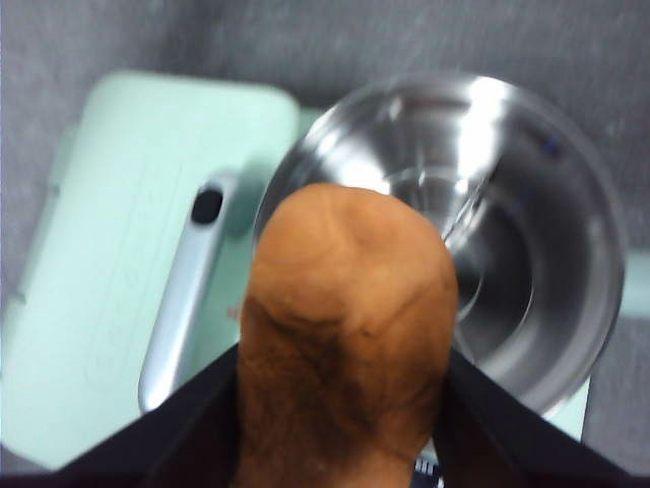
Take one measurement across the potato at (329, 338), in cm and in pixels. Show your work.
True span ≈ 4.4 cm
Edge pixels: (240, 333), (450, 346)
Span in pixels = sqrt((450 - 240)^2 + (346 - 333)^2) = 210 px
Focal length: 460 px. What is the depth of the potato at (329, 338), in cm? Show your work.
Distance = focal length * true span / span in pixels = 460 * 4.4 / 210 = 9.6 cm
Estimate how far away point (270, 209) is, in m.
0.209
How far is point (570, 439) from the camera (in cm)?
7.4
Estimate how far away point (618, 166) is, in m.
0.315
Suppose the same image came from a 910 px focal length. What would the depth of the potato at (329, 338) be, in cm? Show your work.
Distance = focal length * true span / span in pixels = 910 * 4.4 / 210 = 19.1 cm
